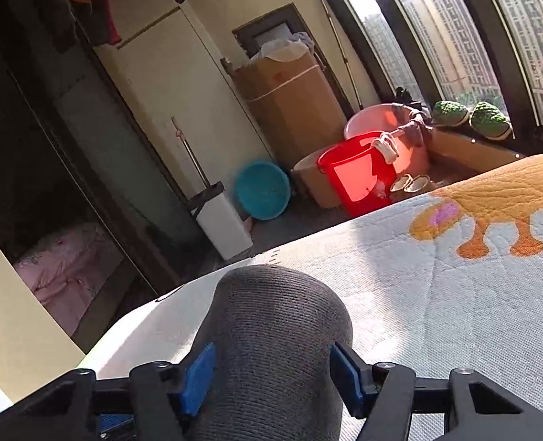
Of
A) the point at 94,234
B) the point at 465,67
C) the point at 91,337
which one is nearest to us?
the point at 465,67

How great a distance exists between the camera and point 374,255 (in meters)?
0.328

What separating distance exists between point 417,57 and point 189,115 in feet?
4.522

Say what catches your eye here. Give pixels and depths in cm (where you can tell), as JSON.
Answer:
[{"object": "teal basin", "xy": [262, 188], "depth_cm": 216.8}, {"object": "roll", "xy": [276, 321]}, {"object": "cardboard box", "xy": [286, 97], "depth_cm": 189.7}]

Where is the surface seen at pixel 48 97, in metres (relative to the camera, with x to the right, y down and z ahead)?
(-0.974, -0.576, 1.291)

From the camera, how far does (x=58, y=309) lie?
1540 mm

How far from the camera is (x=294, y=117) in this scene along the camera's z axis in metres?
1.952

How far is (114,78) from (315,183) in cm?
149.4

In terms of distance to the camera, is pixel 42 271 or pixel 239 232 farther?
pixel 239 232

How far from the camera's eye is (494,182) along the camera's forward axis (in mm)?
317

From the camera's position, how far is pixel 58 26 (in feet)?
3.307

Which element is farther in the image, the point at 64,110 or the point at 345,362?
the point at 64,110

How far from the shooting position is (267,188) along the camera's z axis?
216.2 cm

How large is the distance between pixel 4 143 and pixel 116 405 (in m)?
1.813

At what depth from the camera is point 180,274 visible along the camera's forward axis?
1786mm

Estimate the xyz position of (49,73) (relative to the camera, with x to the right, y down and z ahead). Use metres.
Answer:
(-1.037, -0.733, 1.352)

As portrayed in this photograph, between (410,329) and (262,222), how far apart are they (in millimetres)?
1962

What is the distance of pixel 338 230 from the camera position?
0.402m
